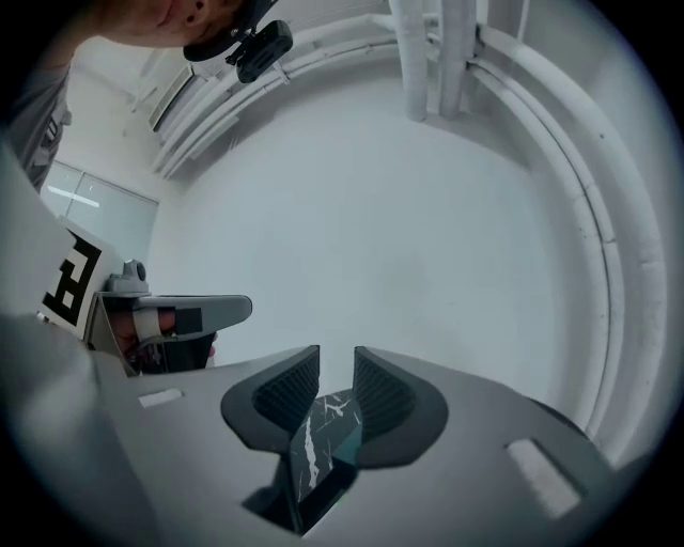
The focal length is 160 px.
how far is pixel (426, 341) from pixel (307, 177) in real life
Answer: 0.946m
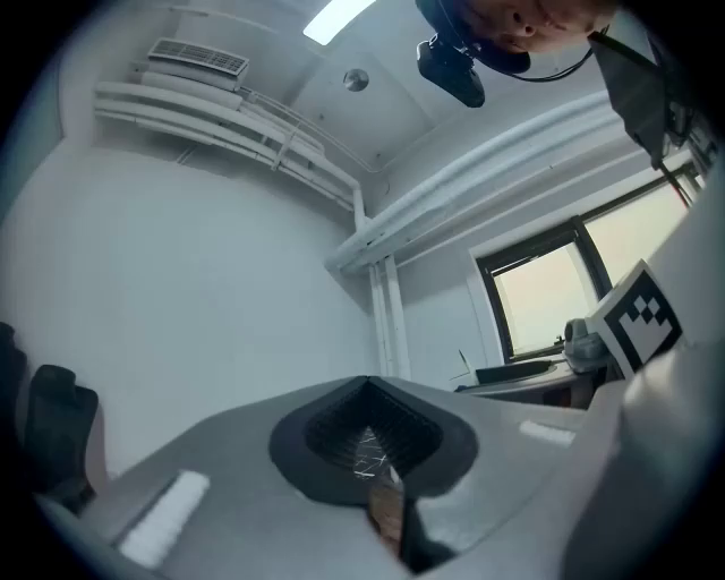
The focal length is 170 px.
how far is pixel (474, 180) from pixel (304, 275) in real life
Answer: 1.378m
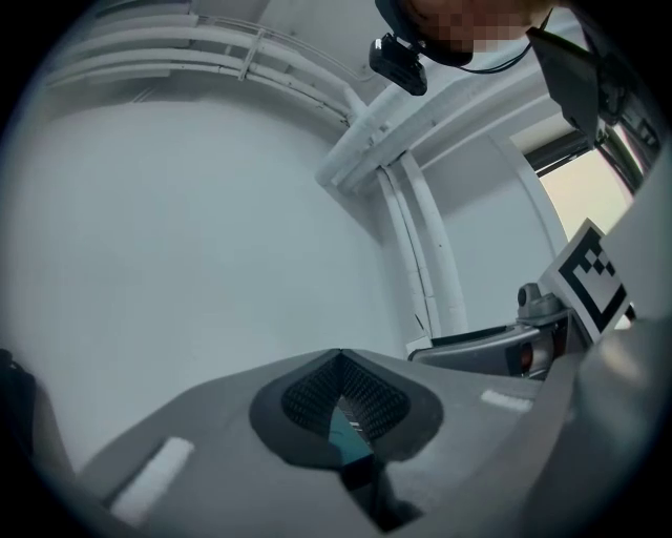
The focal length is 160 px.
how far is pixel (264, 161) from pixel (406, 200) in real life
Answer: 0.883m
